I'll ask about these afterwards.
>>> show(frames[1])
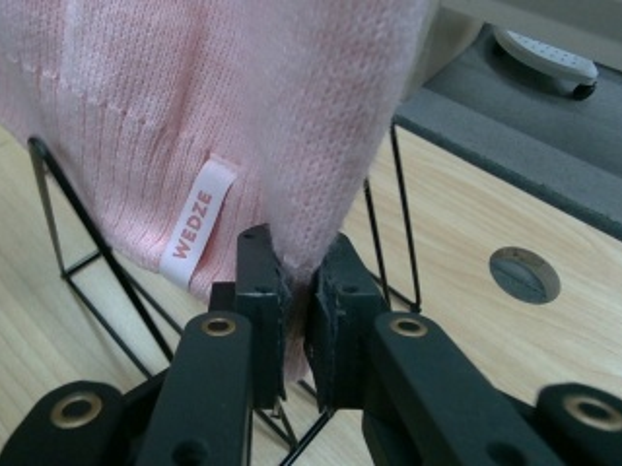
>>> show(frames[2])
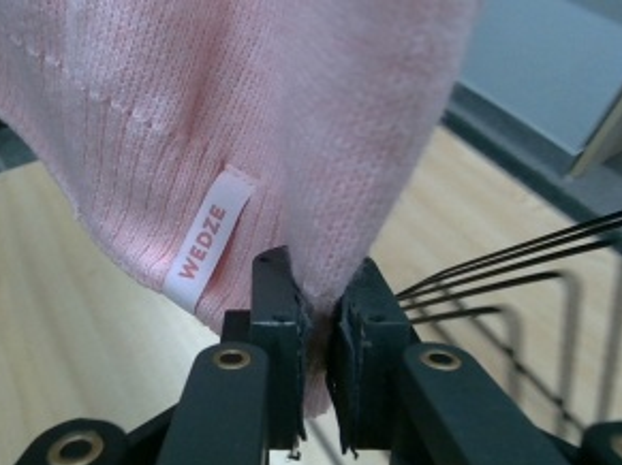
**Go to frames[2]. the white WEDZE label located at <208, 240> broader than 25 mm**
No.

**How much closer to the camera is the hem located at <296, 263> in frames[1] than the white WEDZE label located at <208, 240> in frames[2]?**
47 mm.

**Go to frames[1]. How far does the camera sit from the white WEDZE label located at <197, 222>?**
Approximately 135 mm.

